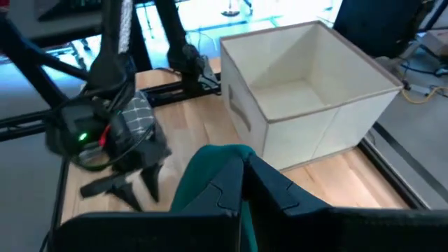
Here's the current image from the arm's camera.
| how much farther the spot at pixel column 436, row 158 is than the spot at pixel column 112, row 71 (cm) | 112.8 |
| depth separation the spot at pixel column 373, row 120 to the spot at pixel column 421, row 16 (cm) | 120.3 |
| the spot at pixel column 286, row 73 camera range (cm) | 70.1 |
| the spot at pixel column 162, row 87 distance from lens (cm) | 74.9 |
